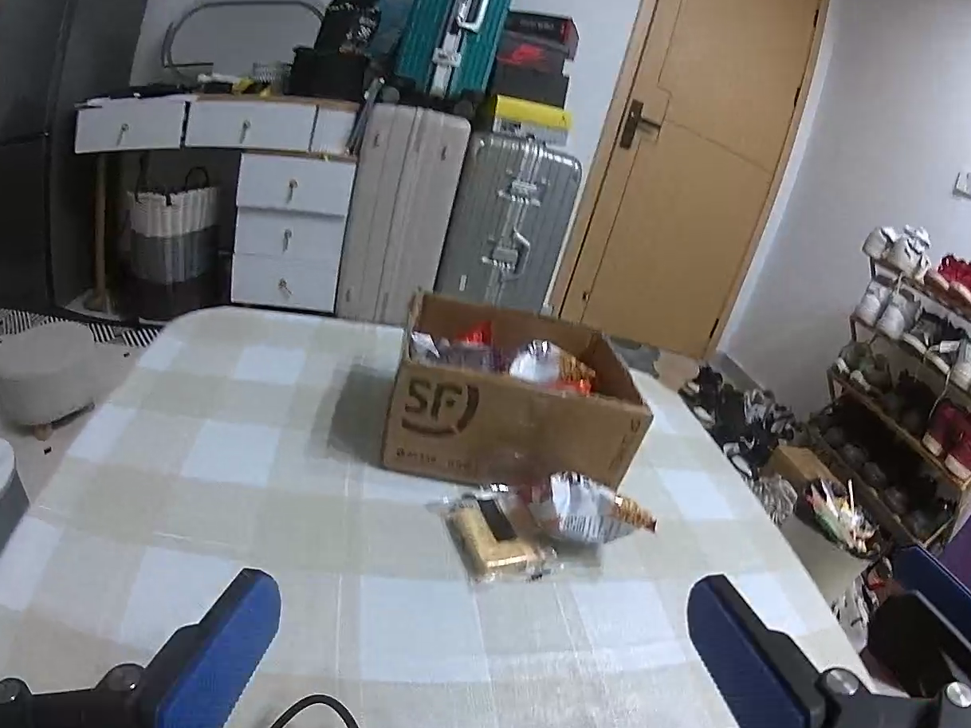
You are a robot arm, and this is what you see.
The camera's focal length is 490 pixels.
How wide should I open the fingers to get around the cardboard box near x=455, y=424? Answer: ~242 millimetres
